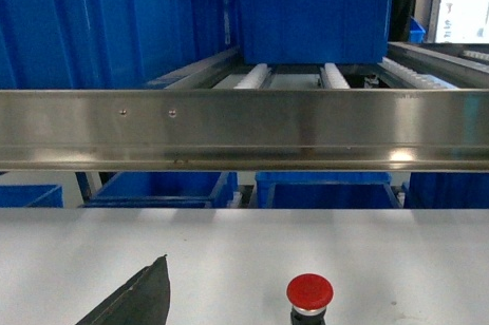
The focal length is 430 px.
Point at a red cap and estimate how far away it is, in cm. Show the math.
Location: (309, 291)
Opposite edges: (286, 291), (333, 291)
Size in the image = 333 - 286 = 47 px
Physical size ≈ 3.8 cm
Depth = focal length · physical size / size in the image = 430 · 3.8 / 47 = 34.8 cm
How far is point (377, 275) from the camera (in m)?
0.46
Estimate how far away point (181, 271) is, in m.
0.47
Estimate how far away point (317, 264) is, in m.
0.48
